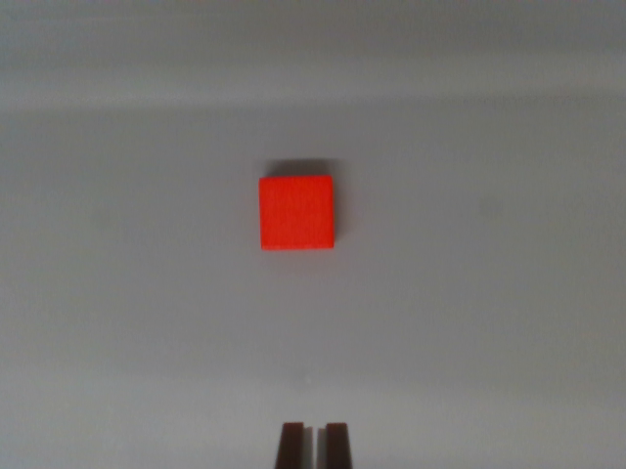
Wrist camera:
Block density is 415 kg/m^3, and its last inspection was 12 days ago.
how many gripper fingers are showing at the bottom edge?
There are two gripper fingers showing.
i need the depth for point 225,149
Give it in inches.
About 15.0 inches.
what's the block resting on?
a plain grey surface
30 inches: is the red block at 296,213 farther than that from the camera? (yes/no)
No.
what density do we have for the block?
415 kg/m^3
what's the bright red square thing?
It's a red block.
